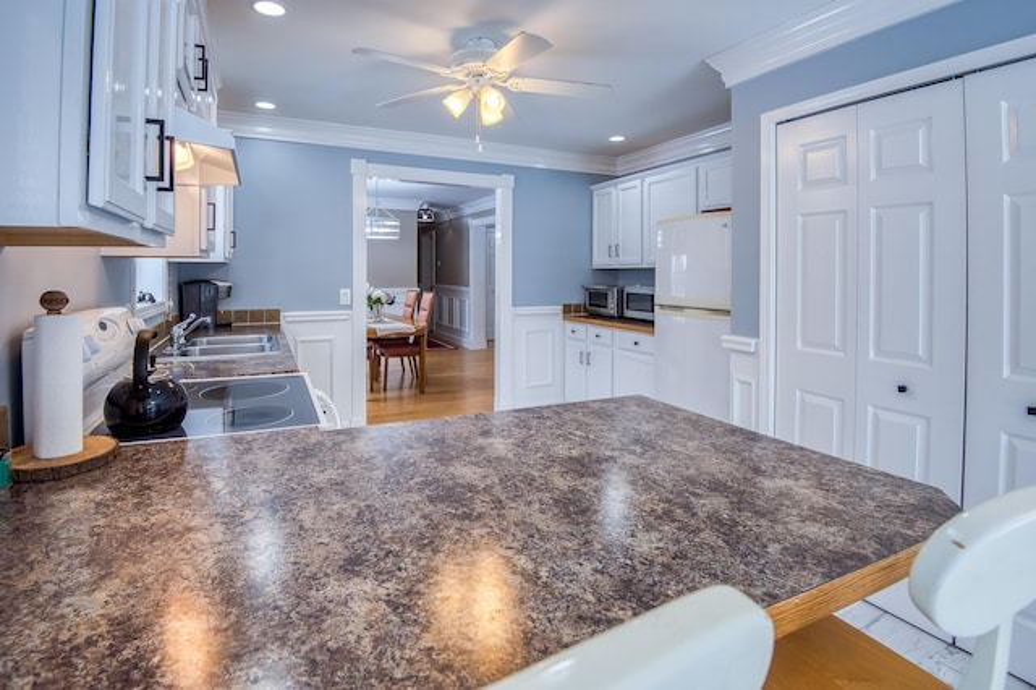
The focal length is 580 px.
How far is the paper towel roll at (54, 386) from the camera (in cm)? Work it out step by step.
Edge pixels: (57, 314), (56, 458)
True size ≈ 27.0 cm
Size in the image = √((57 - 56)² + (458 - 314)²) = 144 px
Depth = focal length × true size / size in the image = 580 × 27.0 / 144 = 108.8 cm
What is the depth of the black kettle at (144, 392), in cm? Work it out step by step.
Edge pixels: (147, 329), (147, 438)
True size ≈ 25.6 cm
Size in the image = 438 - 329 = 109 px
Depth = focal length × true size / size in the image = 580 × 25.6 / 109 = 136.2 cm
